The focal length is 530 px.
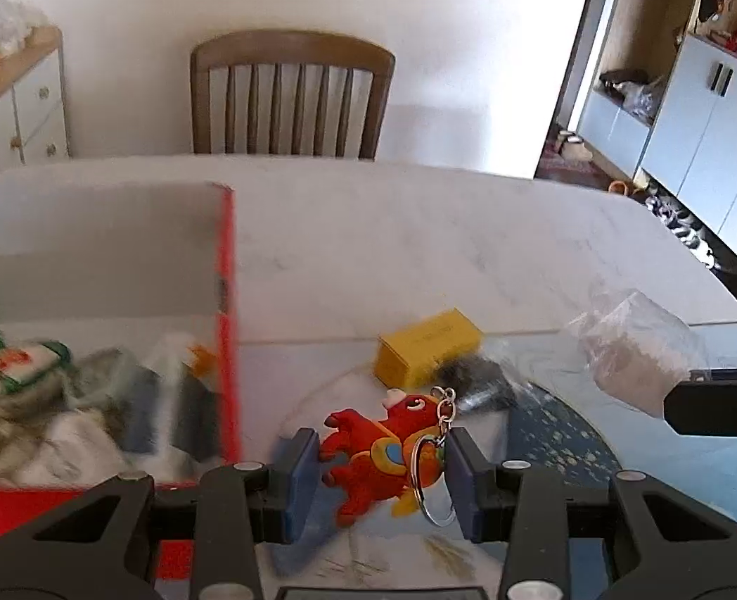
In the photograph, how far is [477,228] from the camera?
55.1 cm

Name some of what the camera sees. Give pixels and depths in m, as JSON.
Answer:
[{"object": "table", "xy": [458, 241], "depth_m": 0.526}, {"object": "red box", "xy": [229, 339], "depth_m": 0.232}, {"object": "red keychain toy", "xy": [380, 452], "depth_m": 0.148}, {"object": "yellow box", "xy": [427, 343], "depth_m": 0.358}]

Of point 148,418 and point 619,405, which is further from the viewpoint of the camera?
point 619,405

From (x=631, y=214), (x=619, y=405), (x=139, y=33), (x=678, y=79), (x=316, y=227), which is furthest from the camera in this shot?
(x=678, y=79)

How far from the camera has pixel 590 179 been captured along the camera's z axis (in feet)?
9.008

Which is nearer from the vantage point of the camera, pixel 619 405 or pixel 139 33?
pixel 619 405

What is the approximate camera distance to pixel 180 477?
24.7 centimetres

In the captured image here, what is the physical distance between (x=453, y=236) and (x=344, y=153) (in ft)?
2.647

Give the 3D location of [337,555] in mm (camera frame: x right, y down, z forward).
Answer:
(-17, 139, 263)

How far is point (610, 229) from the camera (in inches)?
23.81

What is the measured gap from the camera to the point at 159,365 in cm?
27.1

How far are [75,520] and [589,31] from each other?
3420mm

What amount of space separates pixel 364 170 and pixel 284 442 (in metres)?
0.383

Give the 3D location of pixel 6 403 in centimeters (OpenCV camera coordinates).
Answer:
(-21.4, 5.9, 25.2)

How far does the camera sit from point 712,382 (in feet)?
0.482

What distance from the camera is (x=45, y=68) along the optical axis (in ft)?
2.943

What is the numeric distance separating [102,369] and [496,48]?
4.192 ft

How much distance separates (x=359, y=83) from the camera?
1.164 meters
